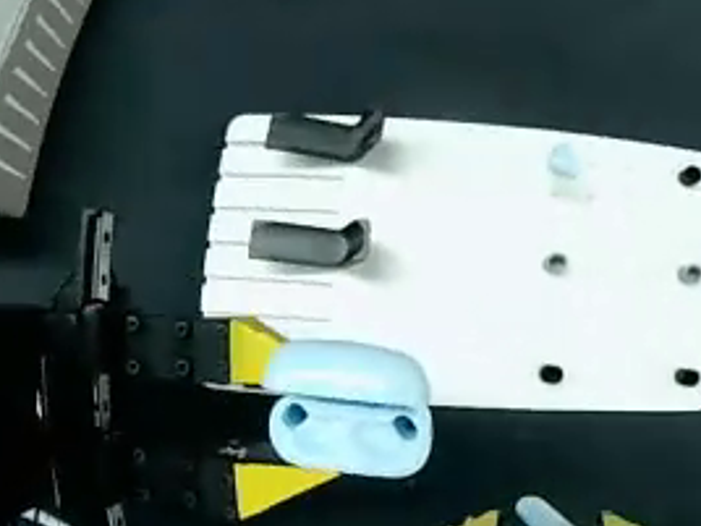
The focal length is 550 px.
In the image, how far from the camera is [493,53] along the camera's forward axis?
32.1 cm

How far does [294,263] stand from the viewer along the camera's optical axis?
0.293 metres

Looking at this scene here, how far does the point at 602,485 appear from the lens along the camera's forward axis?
0.270 meters

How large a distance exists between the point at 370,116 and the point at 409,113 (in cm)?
4.3

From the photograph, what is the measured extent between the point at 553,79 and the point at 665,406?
210 mm

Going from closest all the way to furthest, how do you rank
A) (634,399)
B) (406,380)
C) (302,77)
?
(406,380) → (634,399) → (302,77)

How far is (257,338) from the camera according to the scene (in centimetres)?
17.0

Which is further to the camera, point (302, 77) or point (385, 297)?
point (302, 77)

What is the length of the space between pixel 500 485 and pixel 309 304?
0.478ft

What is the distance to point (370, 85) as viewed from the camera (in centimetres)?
33.1

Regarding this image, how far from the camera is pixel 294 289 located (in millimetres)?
311

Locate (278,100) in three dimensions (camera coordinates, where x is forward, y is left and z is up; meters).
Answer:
(0.340, 0.050, 0.100)

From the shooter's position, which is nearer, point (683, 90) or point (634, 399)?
point (634, 399)

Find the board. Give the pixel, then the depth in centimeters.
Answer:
(466, 310), 29.1 centimeters

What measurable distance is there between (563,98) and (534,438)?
0.204m

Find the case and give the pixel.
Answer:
(346, 401)

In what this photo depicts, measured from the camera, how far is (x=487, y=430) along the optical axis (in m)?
0.286

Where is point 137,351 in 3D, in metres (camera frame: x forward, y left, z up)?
(0.181, 0.076, -0.028)

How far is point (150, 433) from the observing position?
180 mm
